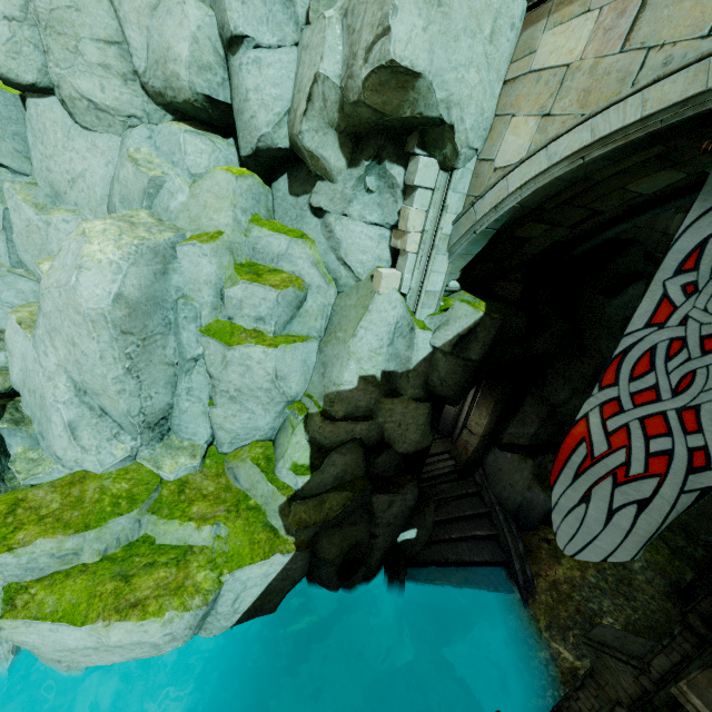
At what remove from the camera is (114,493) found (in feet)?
24.2

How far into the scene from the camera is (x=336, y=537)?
862cm

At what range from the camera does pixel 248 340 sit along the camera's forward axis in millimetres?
7781

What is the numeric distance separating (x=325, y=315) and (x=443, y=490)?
744 centimetres

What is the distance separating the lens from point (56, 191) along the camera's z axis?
9312 mm

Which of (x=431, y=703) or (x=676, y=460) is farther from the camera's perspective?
(x=431, y=703)

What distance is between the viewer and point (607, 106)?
461cm

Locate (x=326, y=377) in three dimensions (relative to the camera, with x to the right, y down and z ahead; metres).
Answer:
(-0.69, 0.51, 8.35)

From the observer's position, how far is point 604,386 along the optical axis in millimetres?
4762

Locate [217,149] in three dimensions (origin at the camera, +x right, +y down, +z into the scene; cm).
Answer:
(-325, -485, 836)

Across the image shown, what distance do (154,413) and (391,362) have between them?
5567 millimetres

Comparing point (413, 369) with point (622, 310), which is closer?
point (413, 369)

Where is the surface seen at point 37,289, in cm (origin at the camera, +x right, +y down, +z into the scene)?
(-960, -199, 1072)

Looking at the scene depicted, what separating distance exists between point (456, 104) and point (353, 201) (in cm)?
256

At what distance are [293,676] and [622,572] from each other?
9968 mm

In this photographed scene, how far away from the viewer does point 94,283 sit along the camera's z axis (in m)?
6.32

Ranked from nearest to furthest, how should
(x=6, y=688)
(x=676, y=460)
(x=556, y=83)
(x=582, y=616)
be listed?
(x=676, y=460)
(x=556, y=83)
(x=6, y=688)
(x=582, y=616)

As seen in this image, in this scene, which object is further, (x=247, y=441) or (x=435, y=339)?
(x=247, y=441)

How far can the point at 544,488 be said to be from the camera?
11.2 m

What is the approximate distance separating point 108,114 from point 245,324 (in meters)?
5.95

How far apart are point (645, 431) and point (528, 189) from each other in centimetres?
399

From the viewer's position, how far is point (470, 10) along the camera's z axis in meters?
4.94

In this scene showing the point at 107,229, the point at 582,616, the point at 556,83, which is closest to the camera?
the point at 556,83
